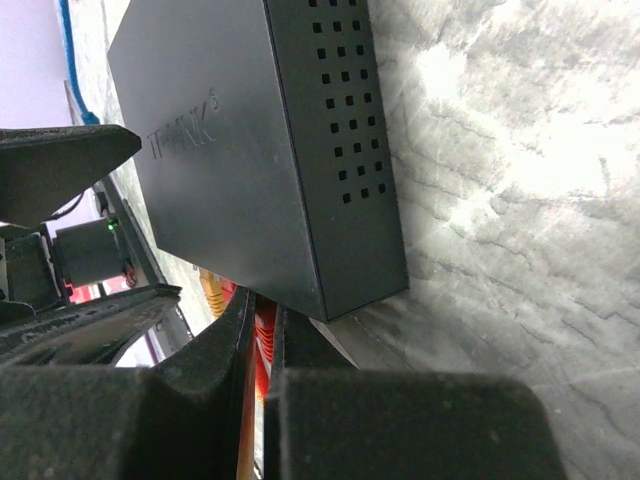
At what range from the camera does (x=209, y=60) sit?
0.11 meters

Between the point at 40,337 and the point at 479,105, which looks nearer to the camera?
the point at 479,105

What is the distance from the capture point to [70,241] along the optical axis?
1.306ft

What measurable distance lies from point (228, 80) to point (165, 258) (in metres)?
0.27

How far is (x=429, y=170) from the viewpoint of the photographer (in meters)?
0.09

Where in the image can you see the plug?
(262,339)

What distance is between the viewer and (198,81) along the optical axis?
11.6 centimetres

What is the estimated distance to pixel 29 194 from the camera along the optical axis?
0.567 ft

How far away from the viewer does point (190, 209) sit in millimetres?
152

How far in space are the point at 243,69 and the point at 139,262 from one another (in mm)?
341

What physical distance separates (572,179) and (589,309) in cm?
2.1

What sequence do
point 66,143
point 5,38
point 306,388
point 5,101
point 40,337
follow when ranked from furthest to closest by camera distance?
point 5,101, point 5,38, point 66,143, point 40,337, point 306,388

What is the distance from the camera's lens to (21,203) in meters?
0.17

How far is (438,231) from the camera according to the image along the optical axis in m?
0.09

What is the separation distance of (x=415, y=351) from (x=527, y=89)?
6.7 cm

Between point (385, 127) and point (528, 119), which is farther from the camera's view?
point (385, 127)

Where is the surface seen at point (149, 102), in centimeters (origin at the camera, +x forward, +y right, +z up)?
(15.9, -6.5, 5.2)

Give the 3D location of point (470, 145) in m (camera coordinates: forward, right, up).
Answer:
(0.082, 0.028, 0.017)
